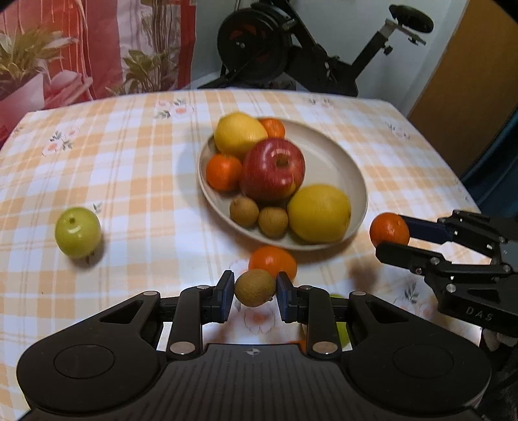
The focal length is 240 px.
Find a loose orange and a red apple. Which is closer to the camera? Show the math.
Loose orange: at (274, 260), depth: about 19.1 cm
Red apple: at (274, 173), depth: about 21.2 cm
Depths: 19.1 < 21.2
Closer: loose orange
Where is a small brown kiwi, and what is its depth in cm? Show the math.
Pixel: (254, 287)
Opposite edges: (255, 269), (255, 307)
Apparent size = 307 - 269 = 38 px
True size: about 2.4 cm
Distance from the camera = focal length * true size / apparent size = 240 * 2.4 / 38 = 15.2 cm
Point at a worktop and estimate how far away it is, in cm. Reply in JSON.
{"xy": [136, 181], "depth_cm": 25.0}
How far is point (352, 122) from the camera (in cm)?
40.3
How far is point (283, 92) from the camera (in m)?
0.425
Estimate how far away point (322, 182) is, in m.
0.290
